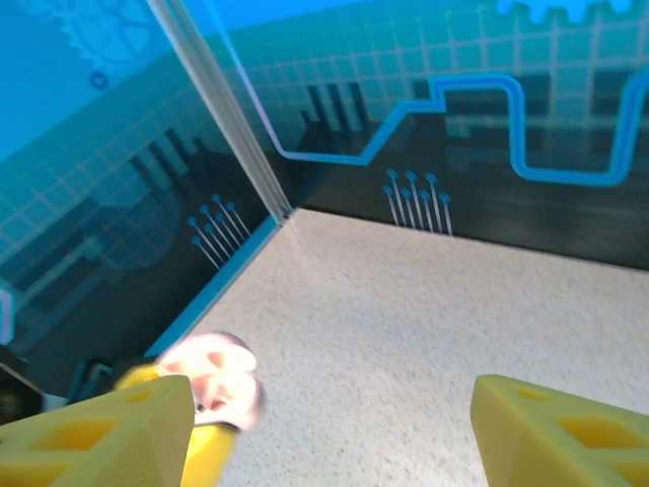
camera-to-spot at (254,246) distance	0.923 m
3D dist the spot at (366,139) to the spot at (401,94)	0.116 m
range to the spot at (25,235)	0.602 m
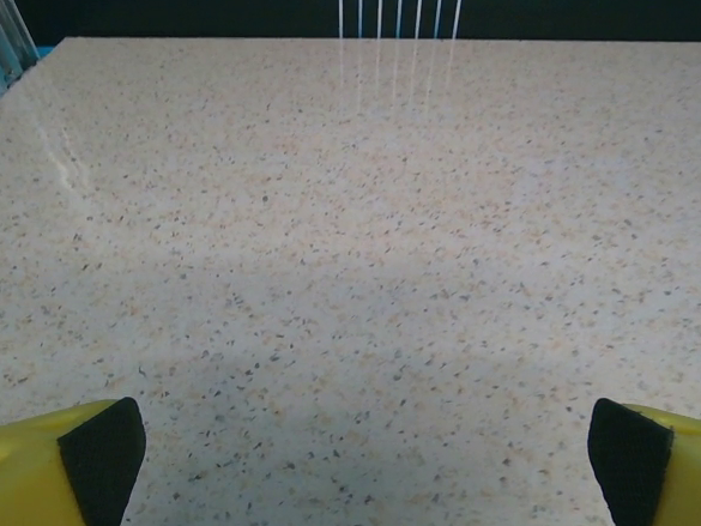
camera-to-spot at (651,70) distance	0.404 m
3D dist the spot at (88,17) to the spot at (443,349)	0.463 m
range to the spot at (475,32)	0.450 m
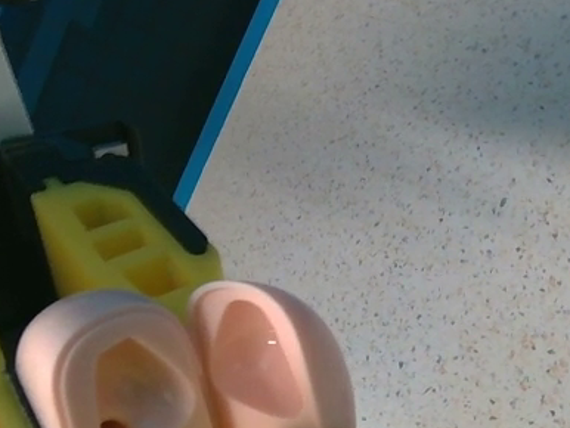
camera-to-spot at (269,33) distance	0.621 m
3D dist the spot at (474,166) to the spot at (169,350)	0.274 m
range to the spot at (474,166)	0.324 m
